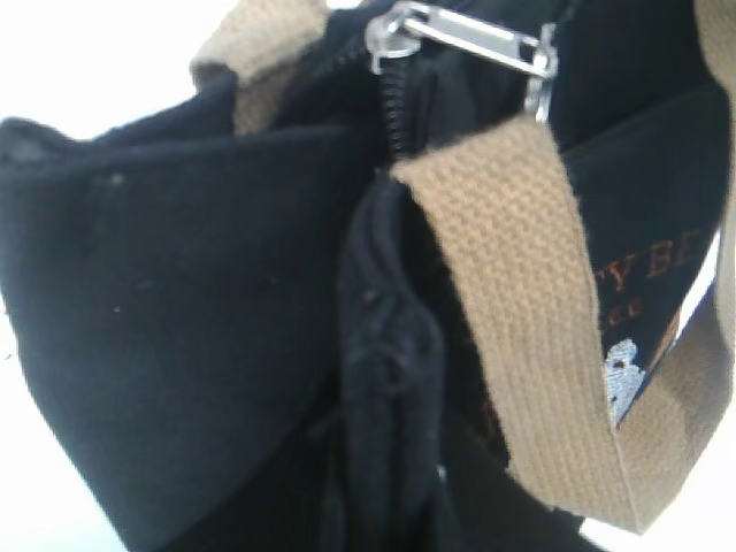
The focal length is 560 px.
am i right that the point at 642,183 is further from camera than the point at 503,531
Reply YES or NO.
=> YES
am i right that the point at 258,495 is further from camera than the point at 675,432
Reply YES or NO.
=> NO
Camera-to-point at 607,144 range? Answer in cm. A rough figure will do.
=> Close to 16cm.
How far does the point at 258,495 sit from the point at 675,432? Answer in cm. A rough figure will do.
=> That's roughly 19cm.
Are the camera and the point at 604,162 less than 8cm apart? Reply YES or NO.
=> NO
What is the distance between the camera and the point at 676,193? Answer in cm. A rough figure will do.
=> Somewhere near 17cm.
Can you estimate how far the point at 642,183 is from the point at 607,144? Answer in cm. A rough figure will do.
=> Around 2cm, point to point.
